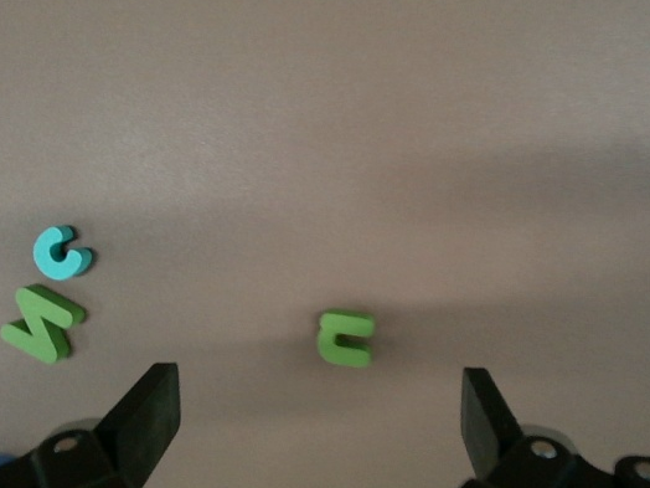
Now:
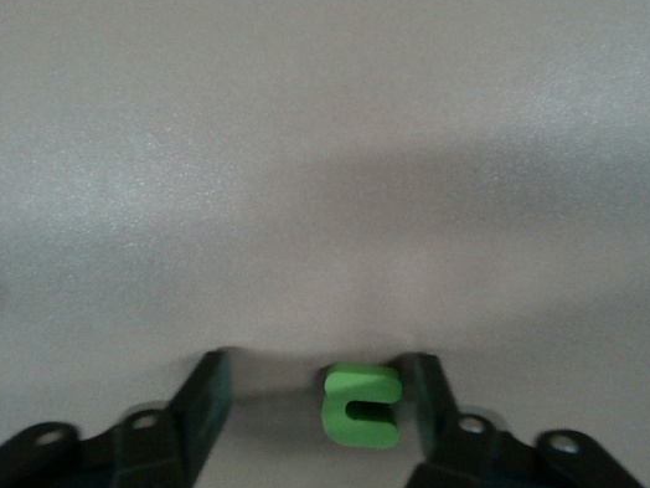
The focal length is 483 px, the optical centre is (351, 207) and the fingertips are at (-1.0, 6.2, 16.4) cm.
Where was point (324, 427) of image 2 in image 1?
[318, 350]
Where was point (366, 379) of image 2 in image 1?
[350, 320]
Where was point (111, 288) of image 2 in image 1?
[180, 250]
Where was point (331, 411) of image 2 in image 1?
[324, 339]
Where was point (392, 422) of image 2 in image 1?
[365, 350]
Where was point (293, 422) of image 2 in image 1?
[298, 344]
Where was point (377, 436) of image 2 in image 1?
[354, 358]
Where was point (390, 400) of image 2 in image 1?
[365, 335]
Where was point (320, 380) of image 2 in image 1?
[317, 317]
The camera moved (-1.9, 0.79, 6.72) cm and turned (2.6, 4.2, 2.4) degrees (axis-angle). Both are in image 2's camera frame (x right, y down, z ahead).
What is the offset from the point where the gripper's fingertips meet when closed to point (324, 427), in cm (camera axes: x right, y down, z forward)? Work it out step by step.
Match in image 1: (318, 350)
Lens distortion: small
Corrected for the turn = (318, 350) rotated by (-2.6, -4.2, -2.4) degrees = (288, 377)
Shift in y = 377 - 427 = -50 px
Pixels from centre = 377 - 207 = 170 px
Depth = (focal length * move down - pixels from centre * move ahead) / shift = (483 * 0.79 - 170 * 6.72) / (-50) = (381.57 - 1142.4) / (-50) = -760.83 / (-50) = 15.2 cm
Right of the camera = (x - centre x) * depth / focal length = (324 - 351) * 15.2 / 483 = -0.8 cm
Down from the camera = (y - centre y) * depth / focal length = (427 - 207) * 15.2 / 483 = 6.9 cm
From the fingertips = (right, down, depth) - fingertips = (-0.8, 6.9, 15.2) - (-1.0, 6.2, 16.4) = (0.2, 0.7, -1.2) cm
Would the fingertips close on that exact spot? yes
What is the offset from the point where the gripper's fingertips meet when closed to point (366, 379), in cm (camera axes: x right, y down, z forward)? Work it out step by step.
Match in image 1: (350, 320)
Lens distortion: small
Corrected for the turn = (350, 320) rotated by (-2.6, -4.2, -2.4) degrees = (320, 344)
Shift in x = 320 - 366 = -46 px
Pixels from centre = 320 - 351 = -31 px
Depth = (focal length * move right - pixels from centre * move ahead) / shift = (483 * (-1.9) - (-31) * 6.72) / (-46) = (-917.7 - (-208.32)) / (-46) = -709.38 / (-46) = 15.4 cm
Right of the camera = (x - centre x) * depth / focal length = (366 - 351) * 15.4 / 483 = 0.5 cm
Down from the camera = (y - centre y) * depth / focal length = (379 - 207) * 15.4 / 483 = 5.5 cm
From the fingertips = (right, down, depth) - fingertips = (0.5, 5.5, 15.4) - (-1.0, 6.2, 16.4) = (1.5, -0.7, -1.0) cm
Would the fingertips close on that exact spot? yes
